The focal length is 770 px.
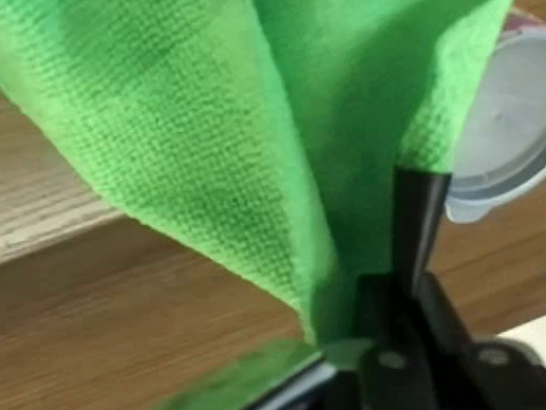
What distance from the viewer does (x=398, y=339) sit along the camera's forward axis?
0.135m

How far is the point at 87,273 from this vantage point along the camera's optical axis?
11.77 inches

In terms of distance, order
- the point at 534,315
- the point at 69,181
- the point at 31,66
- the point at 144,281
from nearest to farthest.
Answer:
the point at 31,66, the point at 69,181, the point at 144,281, the point at 534,315

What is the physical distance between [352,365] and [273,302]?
21.9cm

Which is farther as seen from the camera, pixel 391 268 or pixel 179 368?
pixel 179 368

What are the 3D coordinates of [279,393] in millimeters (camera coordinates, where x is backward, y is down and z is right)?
(-113, 28, 1)

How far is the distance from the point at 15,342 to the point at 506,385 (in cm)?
23.5

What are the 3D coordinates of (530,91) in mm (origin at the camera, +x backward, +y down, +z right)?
(-271, -39, 89)

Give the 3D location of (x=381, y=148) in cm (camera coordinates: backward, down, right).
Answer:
(-16.2, -1.2, 2.3)

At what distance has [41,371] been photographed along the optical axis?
320 millimetres

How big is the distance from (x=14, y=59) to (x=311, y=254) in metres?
0.071

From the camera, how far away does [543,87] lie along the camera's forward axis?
27.0 centimetres

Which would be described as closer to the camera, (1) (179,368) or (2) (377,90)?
(2) (377,90)

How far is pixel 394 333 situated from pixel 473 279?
26.1 centimetres

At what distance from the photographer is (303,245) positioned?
0.504 feet

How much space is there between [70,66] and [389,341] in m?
0.084

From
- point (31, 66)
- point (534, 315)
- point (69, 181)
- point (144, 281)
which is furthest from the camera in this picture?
point (534, 315)

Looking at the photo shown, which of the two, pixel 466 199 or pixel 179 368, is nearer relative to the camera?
pixel 466 199

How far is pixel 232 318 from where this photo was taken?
342 mm

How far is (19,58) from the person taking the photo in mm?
156

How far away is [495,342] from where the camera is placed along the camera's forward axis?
132 millimetres

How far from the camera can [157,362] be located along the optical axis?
1.124 ft

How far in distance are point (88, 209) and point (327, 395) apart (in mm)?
180
